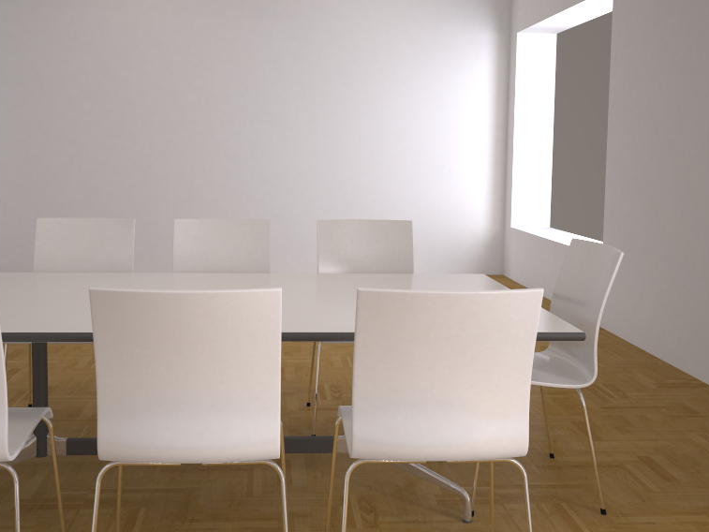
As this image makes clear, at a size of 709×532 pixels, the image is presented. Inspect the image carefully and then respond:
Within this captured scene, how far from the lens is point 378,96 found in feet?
27.5

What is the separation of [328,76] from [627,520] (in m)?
6.12

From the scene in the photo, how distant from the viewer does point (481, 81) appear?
845 centimetres

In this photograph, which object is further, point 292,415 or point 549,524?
point 292,415

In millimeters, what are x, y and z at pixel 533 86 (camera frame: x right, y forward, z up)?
(1781, 8288, 1790)

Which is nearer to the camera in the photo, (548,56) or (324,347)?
(324,347)

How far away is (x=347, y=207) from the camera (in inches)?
334

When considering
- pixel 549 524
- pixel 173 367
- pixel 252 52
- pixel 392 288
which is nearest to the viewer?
pixel 173 367

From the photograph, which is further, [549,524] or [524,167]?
[524,167]

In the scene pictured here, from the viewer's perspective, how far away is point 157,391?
83.3 inches

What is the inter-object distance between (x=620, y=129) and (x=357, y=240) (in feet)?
8.68

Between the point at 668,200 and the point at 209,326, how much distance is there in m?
3.89

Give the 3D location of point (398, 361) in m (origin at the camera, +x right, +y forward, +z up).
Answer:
(0.11, 2.16, -0.24)

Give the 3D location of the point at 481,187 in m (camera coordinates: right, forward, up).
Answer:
(1.31, 8.61, 0.81)

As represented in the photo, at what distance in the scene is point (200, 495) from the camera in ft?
10.1

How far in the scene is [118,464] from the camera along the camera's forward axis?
221 centimetres

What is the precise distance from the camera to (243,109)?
8253 millimetres

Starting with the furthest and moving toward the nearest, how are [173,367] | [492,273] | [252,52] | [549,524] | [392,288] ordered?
[492,273]
[252,52]
[392,288]
[549,524]
[173,367]

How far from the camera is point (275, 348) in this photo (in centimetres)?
213

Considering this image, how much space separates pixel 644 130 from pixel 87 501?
415 cm

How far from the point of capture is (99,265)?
396cm

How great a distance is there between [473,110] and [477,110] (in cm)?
4

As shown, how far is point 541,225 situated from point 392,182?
1.56 metres
